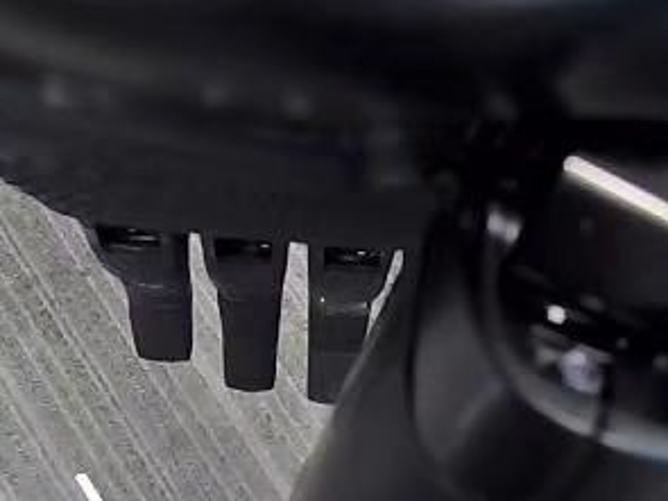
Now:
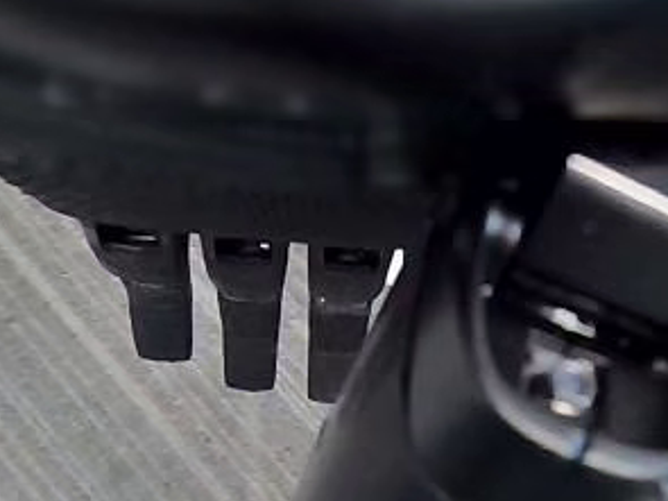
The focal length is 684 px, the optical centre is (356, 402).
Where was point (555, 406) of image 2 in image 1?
moved
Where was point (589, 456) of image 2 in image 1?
moved
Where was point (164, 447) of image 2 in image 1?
[223, 421]
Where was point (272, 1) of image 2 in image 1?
on the gripper
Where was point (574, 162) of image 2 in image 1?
on the gripper
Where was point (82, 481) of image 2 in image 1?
[139, 446]
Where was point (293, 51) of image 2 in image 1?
on the gripper
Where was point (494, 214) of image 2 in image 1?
on the gripper
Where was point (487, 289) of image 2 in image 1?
on the gripper
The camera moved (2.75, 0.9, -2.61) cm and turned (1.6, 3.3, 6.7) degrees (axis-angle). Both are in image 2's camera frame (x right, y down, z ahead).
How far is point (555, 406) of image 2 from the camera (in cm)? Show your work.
In image 1: it moved, so can't triangulate
Estimated depth ≈ 5.3 cm
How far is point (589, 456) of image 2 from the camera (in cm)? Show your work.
In image 1: it moved, so can't triangulate
Estimated depth ≈ 5.2 cm
